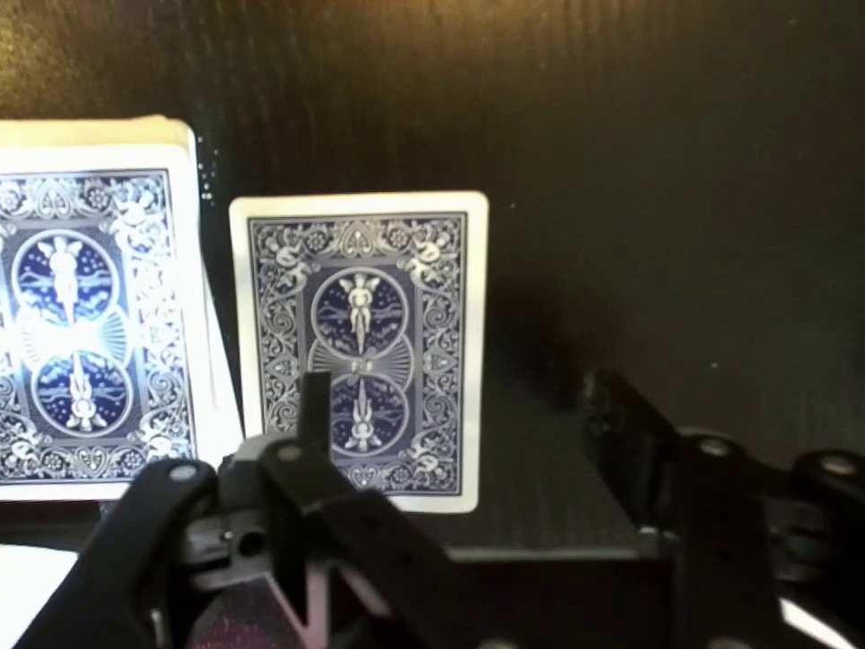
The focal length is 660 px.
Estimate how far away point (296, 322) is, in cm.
17.2
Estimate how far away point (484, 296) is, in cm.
17.0
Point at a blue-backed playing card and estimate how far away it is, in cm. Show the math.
Location: (359, 267)
Opposite edges: (241, 352), (481, 352)
Apparent size = 481 - 241 = 240 px
Actual size ≈ 6.4 cm
Depth = focal length * actual size / apparent size = 660 * 6.4 / 240 = 17.6 cm
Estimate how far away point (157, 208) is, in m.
0.156
